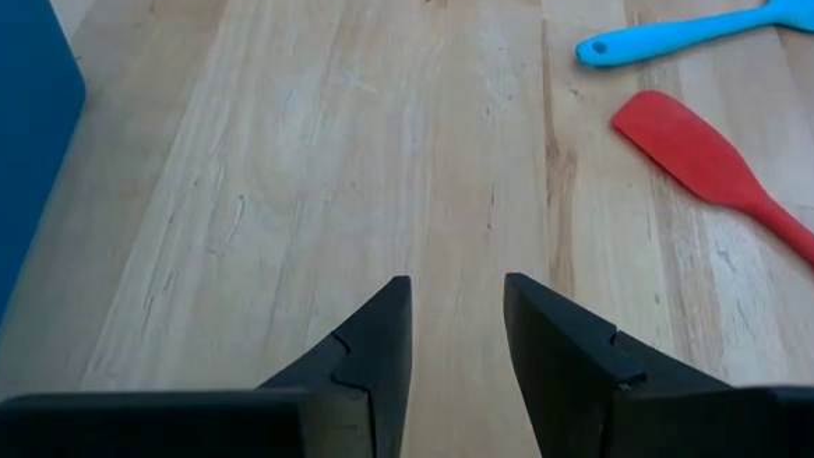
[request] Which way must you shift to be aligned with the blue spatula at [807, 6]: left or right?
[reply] right
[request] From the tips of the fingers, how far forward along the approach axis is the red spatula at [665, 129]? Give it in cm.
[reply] 10.4
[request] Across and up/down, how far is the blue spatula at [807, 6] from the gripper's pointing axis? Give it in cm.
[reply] right by 21.8; up by 7.8
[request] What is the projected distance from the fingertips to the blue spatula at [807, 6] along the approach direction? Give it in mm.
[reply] 188
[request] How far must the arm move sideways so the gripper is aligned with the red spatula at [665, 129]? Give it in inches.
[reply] right by 4.0
